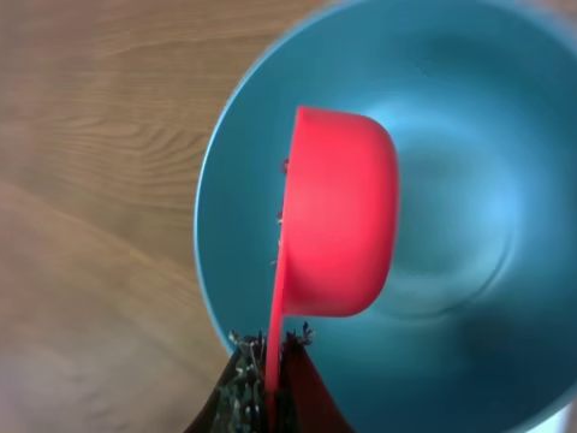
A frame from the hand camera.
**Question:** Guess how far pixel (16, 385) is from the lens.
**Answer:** around 51.5cm

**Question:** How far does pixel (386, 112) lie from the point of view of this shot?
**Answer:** around 19.5cm

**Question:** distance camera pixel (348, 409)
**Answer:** around 15.1cm

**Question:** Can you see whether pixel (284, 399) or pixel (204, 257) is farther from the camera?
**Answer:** pixel (204, 257)

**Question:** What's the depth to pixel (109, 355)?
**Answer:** around 39.6cm

